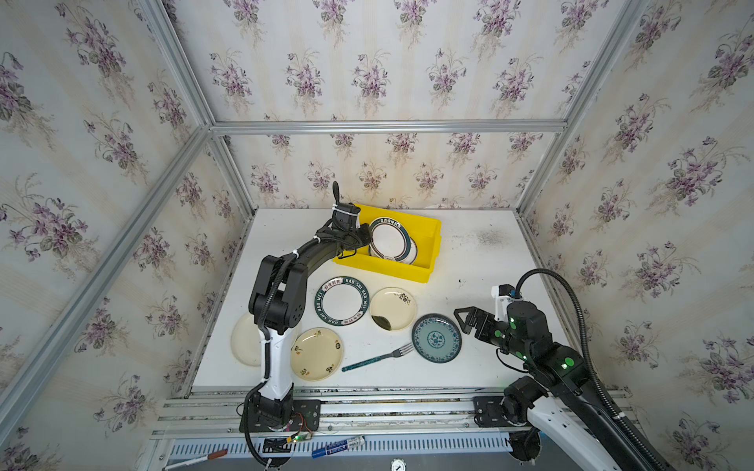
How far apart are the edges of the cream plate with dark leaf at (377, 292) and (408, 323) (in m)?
0.147
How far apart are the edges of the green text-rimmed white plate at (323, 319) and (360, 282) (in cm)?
17.1
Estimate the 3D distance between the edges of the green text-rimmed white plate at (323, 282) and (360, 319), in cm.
18.3
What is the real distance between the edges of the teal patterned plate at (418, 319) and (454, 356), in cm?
14.8
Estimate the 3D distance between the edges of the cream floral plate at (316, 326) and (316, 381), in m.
0.150
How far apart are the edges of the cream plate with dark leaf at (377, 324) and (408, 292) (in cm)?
15.2
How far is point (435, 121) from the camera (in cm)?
101.9
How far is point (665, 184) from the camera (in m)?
0.688
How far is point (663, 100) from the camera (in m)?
0.696
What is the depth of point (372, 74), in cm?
91.3
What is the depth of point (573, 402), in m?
0.500
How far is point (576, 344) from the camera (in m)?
0.893
